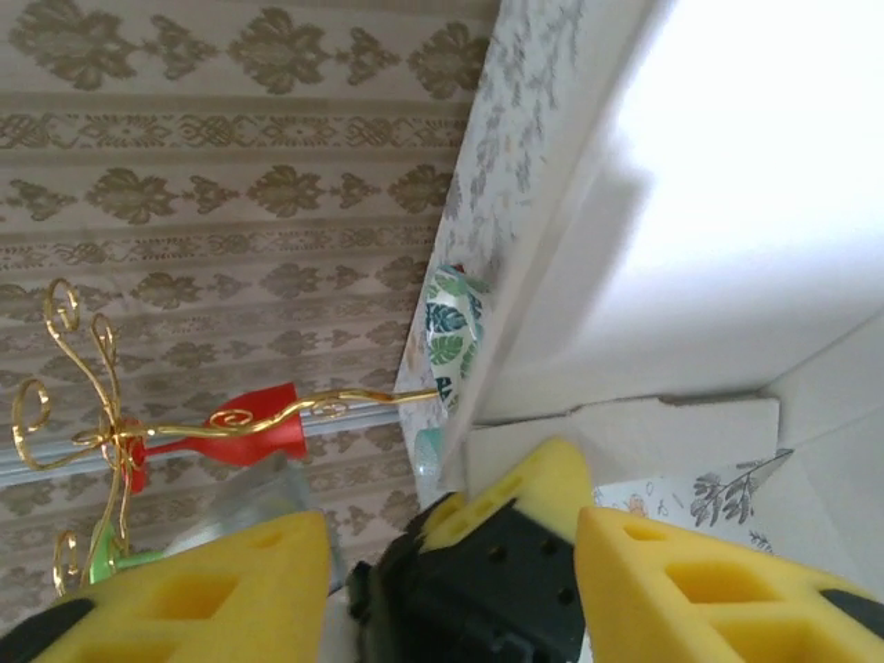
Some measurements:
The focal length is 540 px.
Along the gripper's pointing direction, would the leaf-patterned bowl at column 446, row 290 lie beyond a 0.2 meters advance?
Yes.
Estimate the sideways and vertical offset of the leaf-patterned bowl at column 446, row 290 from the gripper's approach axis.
0.002 meters to the right, then 0.090 meters down.
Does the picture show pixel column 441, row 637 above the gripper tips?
No.
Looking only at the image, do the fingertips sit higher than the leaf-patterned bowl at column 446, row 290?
No.
